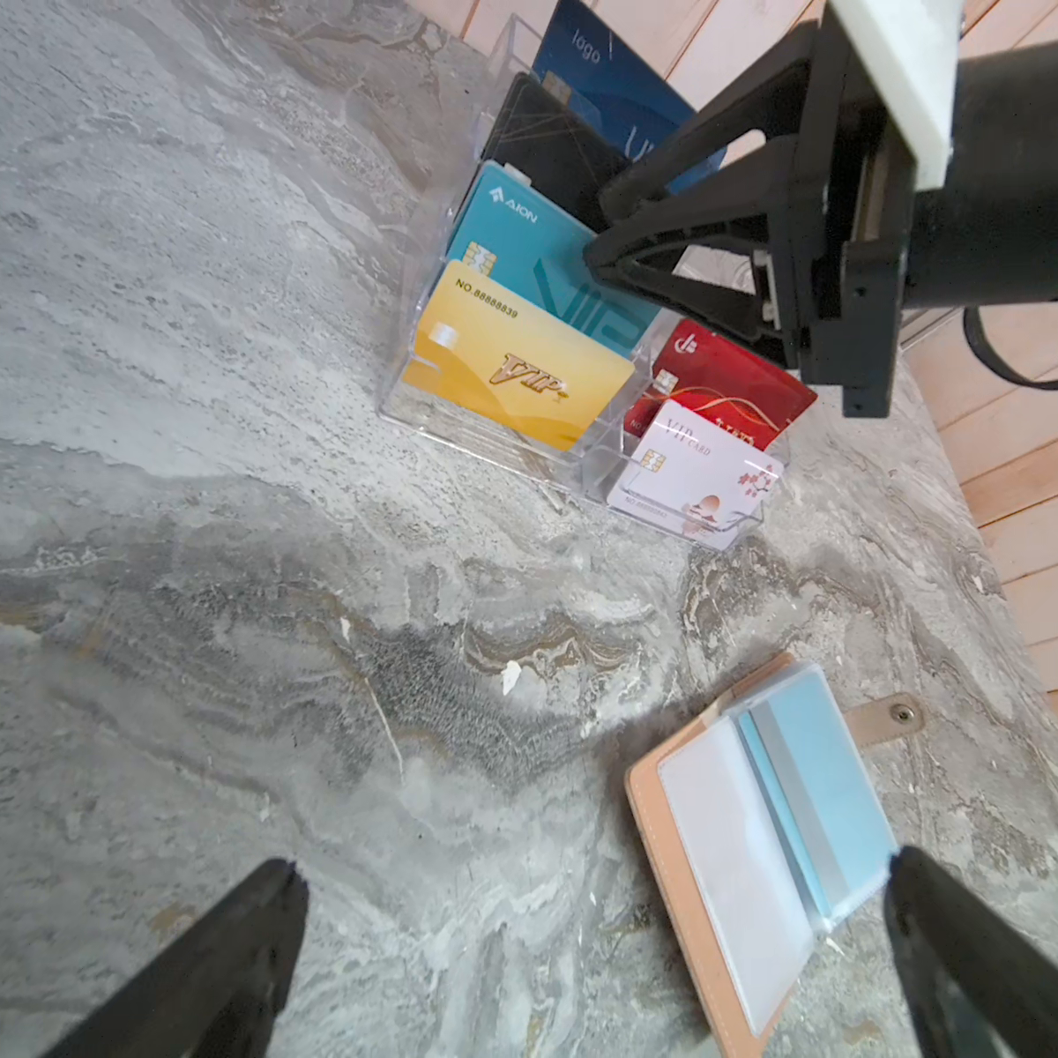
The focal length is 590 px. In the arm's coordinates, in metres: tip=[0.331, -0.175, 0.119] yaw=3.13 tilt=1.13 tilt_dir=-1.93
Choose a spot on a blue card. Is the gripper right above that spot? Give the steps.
Blue card: pixel (522, 240)
Where the gripper would land: (360, 910)
Offset right in the image ≈ -0.003 m
Offset up in the image ≈ 0.201 m
Image right, in the arm's axes = (cos(yaw), sin(yaw)) = (cos(3.13), sin(3.13)) = (-1.000, 0.012)
Image up, in the arm's axes = (-sin(yaw), cos(yaw)) = (-0.012, -1.000)
Move = offset right × image right + offset up × image up = -0.003 × (-1.000, 0.012) + 0.201 × (-0.012, -1.000) = (0.001, -0.201) m
Target = tip + move = (0.331, -0.175) + (0.001, -0.201) = (0.332, -0.376) m
Length of the move = √(0.001² + (-0.201)²) = 0.201 m
Lined up (within 0.02 m)? 0.201 ≥ 0.02, so no
